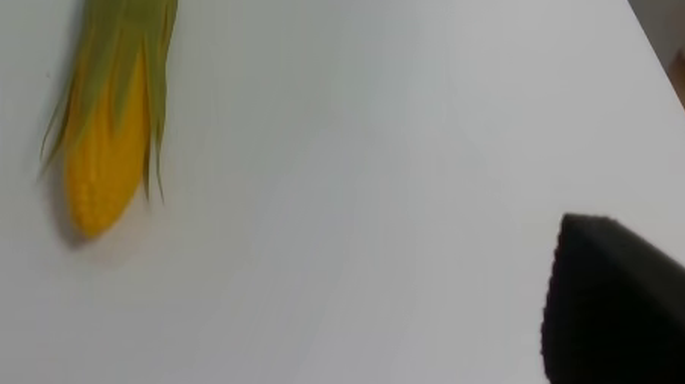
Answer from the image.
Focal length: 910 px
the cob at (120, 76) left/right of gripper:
Left
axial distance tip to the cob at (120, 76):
29.6 centimetres
